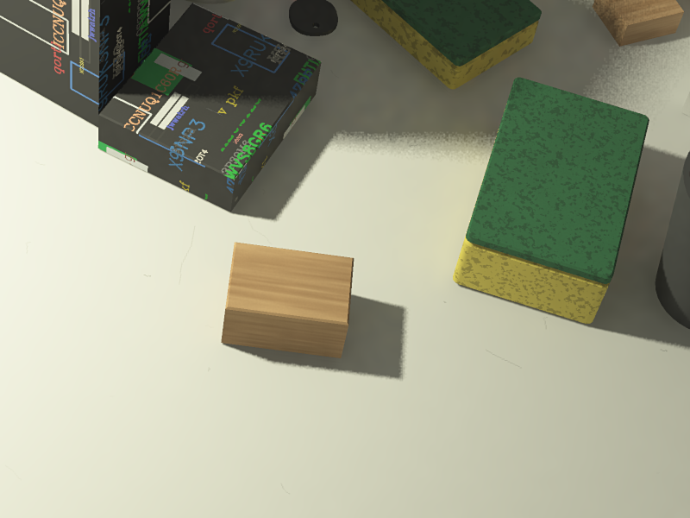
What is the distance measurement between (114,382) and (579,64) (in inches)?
12.83

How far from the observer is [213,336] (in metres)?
0.757

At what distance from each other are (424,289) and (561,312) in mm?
67

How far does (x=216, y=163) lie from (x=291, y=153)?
58 millimetres

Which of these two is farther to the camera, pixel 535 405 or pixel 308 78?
pixel 308 78

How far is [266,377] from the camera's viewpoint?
0.748 metres

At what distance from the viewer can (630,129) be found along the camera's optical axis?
2.674 feet

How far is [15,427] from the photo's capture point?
28.16 inches

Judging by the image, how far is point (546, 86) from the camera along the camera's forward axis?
2.706 feet

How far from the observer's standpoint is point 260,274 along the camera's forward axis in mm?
745

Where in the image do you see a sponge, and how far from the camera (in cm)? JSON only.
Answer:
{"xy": [553, 201], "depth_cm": 78.0}

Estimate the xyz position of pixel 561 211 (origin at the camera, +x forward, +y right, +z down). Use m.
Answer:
(0.777, 0.104, -0.023)

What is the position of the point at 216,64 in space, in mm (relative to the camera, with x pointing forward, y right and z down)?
(823, -65, -98)

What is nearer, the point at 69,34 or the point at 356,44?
the point at 69,34

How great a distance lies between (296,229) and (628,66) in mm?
224

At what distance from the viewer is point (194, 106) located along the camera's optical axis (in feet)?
2.638

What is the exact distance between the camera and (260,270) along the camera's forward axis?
747mm

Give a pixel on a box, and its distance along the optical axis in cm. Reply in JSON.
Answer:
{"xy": [209, 106], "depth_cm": 80.5}

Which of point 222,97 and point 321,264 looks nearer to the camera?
point 321,264
